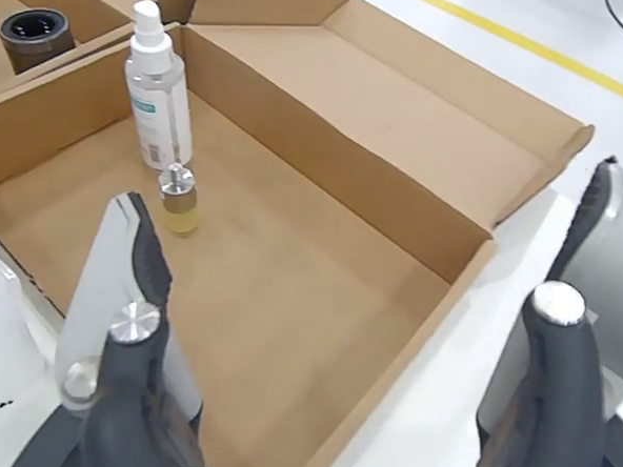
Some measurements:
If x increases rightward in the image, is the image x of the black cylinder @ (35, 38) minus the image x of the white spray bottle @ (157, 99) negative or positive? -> negative
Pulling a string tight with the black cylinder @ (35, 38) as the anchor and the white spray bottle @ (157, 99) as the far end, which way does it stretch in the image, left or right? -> right
